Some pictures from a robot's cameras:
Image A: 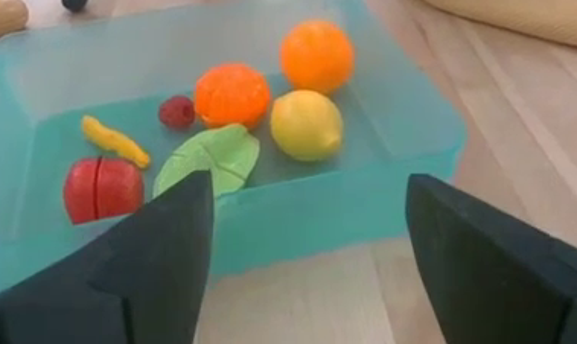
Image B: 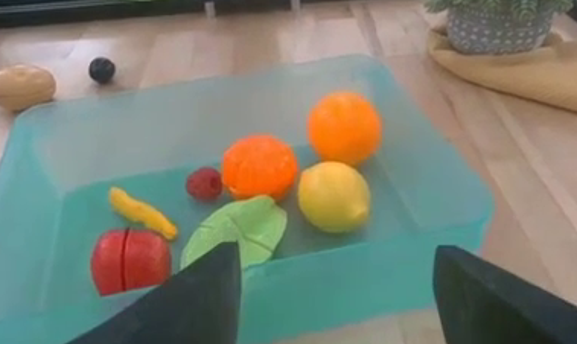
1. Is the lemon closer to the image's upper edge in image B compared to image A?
no
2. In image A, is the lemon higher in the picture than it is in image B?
yes
